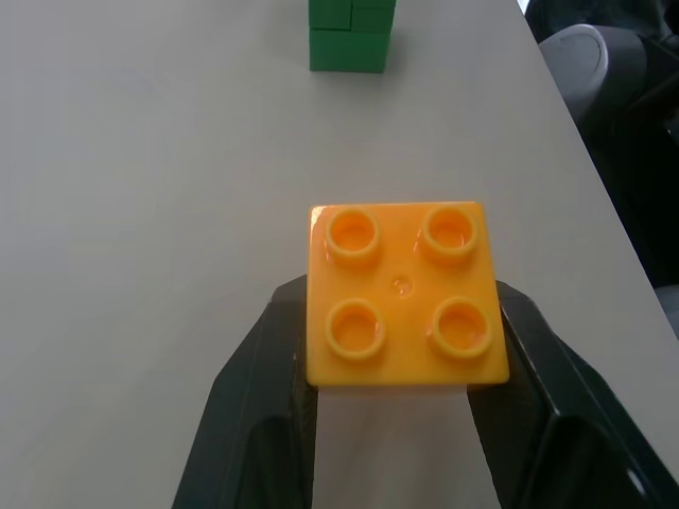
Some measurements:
[INFO] the green cube at column 350, row 52 overall length: 32 mm.
[INFO] more distant: the green cube at column 350, row 52 or the orange-yellow cube at column 404, row 306: The green cube.
[INFO] breadth of the orange-yellow cube at column 404, row 306: 33 mm.
[INFO] the green cube at column 350, row 52 breadth: 16 mm.
